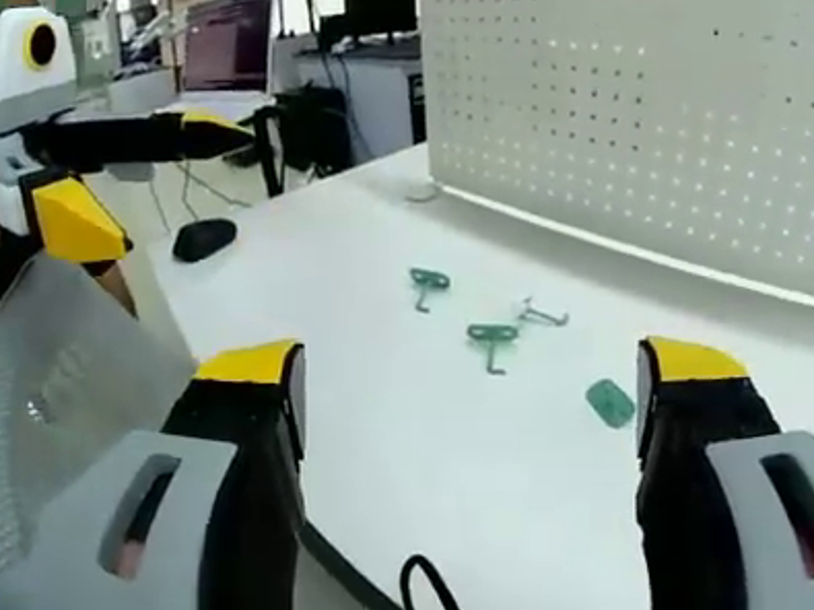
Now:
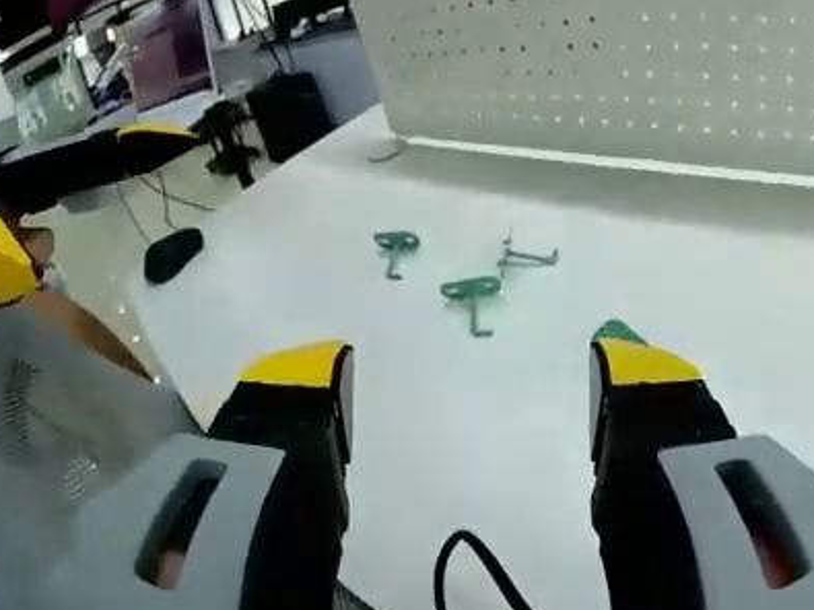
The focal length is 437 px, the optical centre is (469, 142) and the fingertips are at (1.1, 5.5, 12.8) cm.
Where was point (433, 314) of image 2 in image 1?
[456, 350]
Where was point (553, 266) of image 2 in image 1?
[562, 327]
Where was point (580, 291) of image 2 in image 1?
[583, 353]
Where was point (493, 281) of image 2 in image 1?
[511, 330]
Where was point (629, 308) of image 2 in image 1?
[624, 374]
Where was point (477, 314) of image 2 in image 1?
[493, 356]
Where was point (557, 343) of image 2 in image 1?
[561, 394]
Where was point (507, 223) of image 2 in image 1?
[527, 282]
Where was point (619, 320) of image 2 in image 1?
[612, 380]
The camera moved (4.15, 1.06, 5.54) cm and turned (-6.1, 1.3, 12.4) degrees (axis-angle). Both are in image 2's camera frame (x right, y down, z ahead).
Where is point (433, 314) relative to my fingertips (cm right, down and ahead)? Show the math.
Match in image 1: (456, 350)
Lens distortion: too large to triangulate
Estimated depth ≈ 31.2 cm
Right of the camera ≈ -2.7 cm
Down from the camera ≈ 13.0 cm
Offset = (right, down, depth) − fingertips = (-2.7, 13.0, 31.2) − (1.1, 5.5, 12.8) = (-3.8, 7.5, 18.4) cm
Between the fingers? no
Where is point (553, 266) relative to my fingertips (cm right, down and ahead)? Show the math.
Match in image 1: (562, 327)
Lens distortion: too large to triangulate
Estimated depth ≈ 32.9 cm
Right of the camera ≈ 6.6 cm
Down from the camera ≈ 9.8 cm
Offset = (right, down, depth) − fingertips = (6.6, 9.8, 32.9) − (1.1, 5.5, 12.8) = (5.5, 4.3, 20.1) cm
Between the fingers? no
